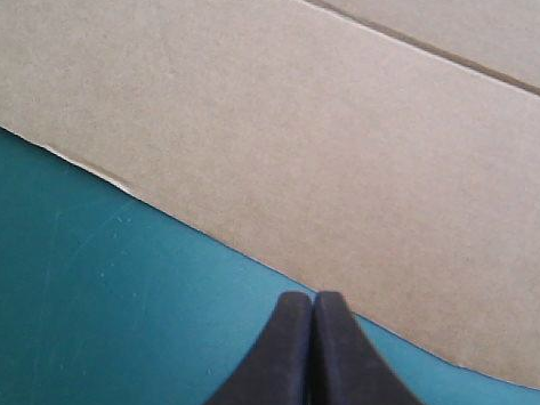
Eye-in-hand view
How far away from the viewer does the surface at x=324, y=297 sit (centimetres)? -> It's roughly 11 centimetres from the lens.
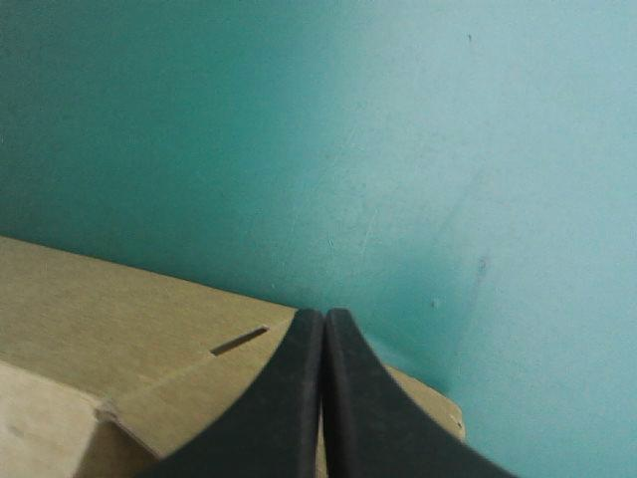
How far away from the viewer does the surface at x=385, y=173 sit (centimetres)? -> It's roughly 32 centimetres from the lens.
